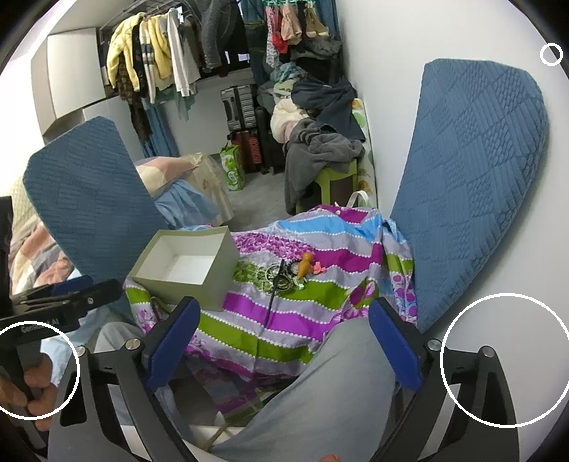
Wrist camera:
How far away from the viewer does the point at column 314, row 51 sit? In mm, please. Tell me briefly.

Looks like 1144 mm.

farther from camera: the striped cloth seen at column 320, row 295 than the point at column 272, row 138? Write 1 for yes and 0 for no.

0

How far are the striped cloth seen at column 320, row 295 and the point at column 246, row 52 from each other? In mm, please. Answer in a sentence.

My estimate is 1716 mm.

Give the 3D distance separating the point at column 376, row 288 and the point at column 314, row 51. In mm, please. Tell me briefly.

Around 1619 mm.

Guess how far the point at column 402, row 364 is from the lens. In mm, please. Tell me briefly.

Looks like 69 mm.

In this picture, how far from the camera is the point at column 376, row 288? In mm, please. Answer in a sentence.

I'd estimate 418 mm.

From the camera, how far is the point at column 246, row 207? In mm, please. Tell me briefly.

Approximately 1582 mm.

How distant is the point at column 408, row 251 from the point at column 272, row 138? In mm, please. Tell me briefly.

Just about 1501 mm.

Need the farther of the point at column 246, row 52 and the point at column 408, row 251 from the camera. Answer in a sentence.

It would be the point at column 246, row 52.

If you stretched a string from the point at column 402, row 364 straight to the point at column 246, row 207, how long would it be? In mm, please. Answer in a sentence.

The distance is about 1568 mm.

